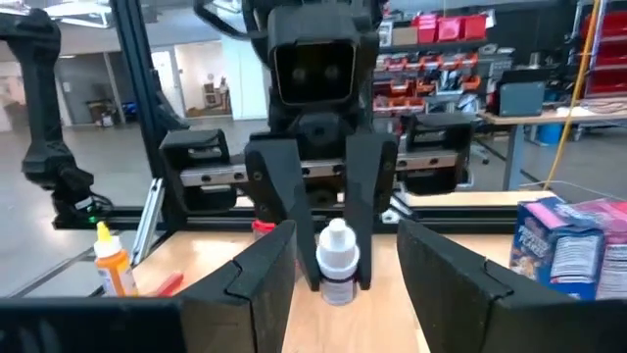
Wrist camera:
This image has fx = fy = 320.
Q: Is 20 in more than the distance from the fingertips to the small bottle near <112, 255>? Reply YES or NO.
A: YES.
